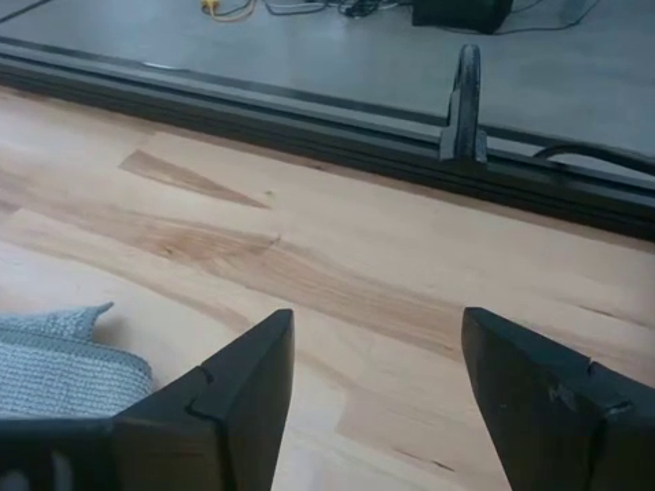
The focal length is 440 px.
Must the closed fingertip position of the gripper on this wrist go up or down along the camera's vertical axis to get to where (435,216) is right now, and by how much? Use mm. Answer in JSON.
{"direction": "up", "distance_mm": 34}

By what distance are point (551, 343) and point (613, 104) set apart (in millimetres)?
2117

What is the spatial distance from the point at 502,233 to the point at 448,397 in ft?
0.300

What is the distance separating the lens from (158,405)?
0.062 meters

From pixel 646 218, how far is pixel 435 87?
1.900m

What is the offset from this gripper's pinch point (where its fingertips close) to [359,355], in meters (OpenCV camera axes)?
(0.000, 0.024, 0.066)

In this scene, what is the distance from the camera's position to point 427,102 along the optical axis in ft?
6.117

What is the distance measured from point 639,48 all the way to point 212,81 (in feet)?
6.730

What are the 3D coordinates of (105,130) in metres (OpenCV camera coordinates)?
(-0.147, -0.076, 0.296)

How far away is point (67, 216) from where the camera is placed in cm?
24.0

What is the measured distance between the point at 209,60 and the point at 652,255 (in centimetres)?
239.5

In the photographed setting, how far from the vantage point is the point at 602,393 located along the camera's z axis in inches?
2.45

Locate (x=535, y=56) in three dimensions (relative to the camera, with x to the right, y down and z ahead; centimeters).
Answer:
(98.9, -89.8, 208.2)

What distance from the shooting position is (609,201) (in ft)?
0.684

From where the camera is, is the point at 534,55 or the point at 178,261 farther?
the point at 534,55

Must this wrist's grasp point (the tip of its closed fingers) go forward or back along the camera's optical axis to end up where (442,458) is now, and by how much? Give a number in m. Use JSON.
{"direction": "forward", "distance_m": 0.039}

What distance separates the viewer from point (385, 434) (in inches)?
6.07

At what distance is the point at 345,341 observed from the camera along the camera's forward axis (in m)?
0.180

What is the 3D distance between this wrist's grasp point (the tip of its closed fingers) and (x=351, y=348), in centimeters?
7.2

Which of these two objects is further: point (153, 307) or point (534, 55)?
point (534, 55)

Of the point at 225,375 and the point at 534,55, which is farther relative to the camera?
the point at 534,55

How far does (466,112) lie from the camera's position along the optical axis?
0.222 metres

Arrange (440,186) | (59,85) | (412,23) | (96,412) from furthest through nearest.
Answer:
1. (412,23)
2. (59,85)
3. (440,186)
4. (96,412)

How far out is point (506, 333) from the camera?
0.087 m

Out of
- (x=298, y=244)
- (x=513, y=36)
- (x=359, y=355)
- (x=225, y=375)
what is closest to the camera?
(x=225, y=375)

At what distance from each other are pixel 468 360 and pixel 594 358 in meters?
0.099

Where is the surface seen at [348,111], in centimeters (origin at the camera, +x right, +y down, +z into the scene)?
(8.9, -56.2, 185.8)
